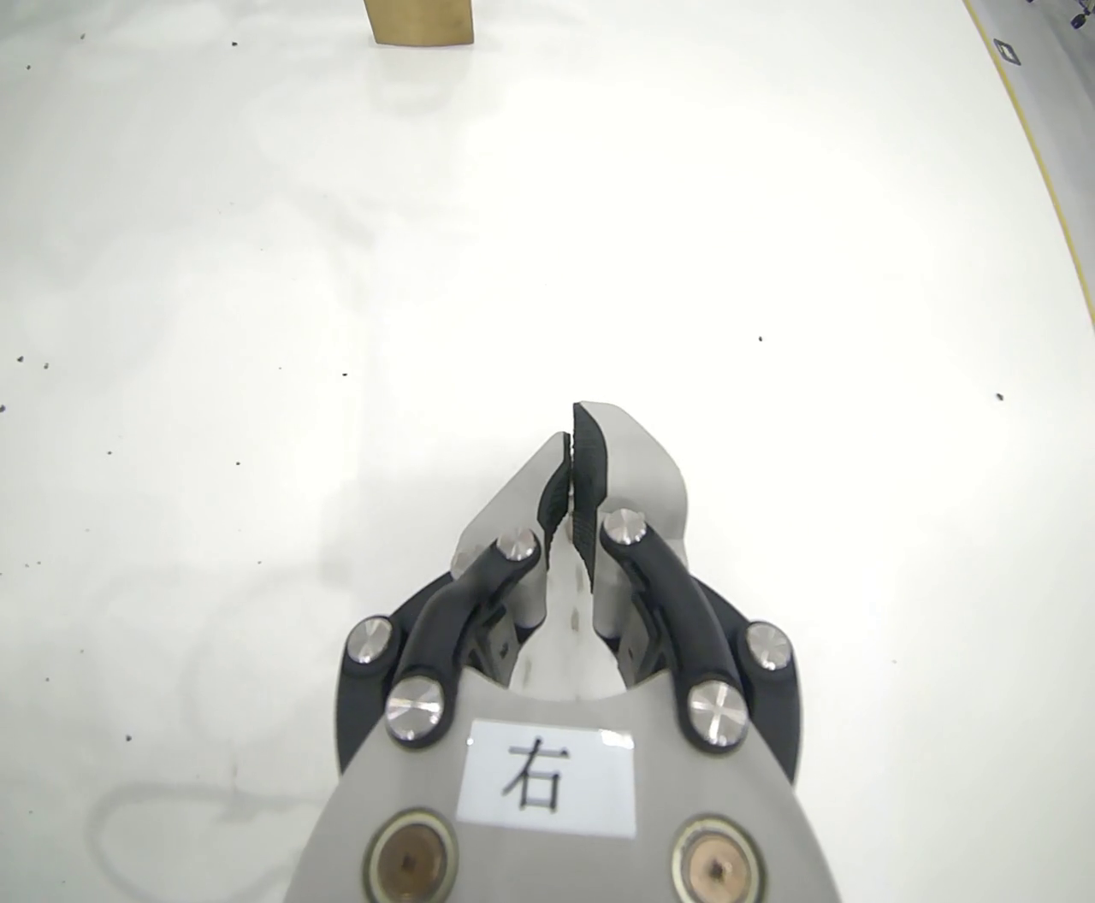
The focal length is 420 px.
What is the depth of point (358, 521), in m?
0.140
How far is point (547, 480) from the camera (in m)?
0.104
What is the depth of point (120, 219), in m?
0.158
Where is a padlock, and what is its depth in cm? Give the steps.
Location: (418, 21)
Opposite edges: (370, 23), (472, 23)
Apparent size = 472 − 370 = 102 px
Real size ≈ 4.3 cm
Depth = focal length × real size / apparent size = 420 × 4.3 / 102 = 17.7 cm
